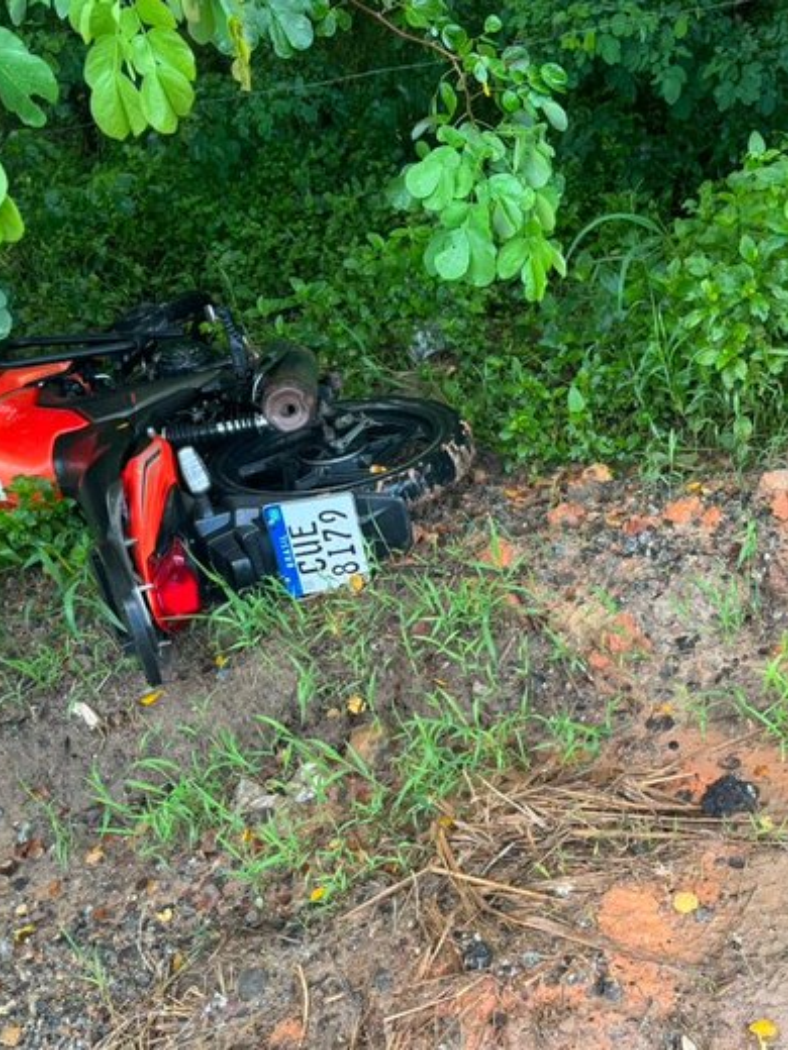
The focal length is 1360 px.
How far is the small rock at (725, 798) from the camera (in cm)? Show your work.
Edge pixels: (700, 797), (759, 797)
Physical size: about 11.0 cm
Size in pixels = 759 - 700 = 59 px
Depth = focal length * physical size / size in pixels = 1360 * 11.0 / 59 = 253.6 cm
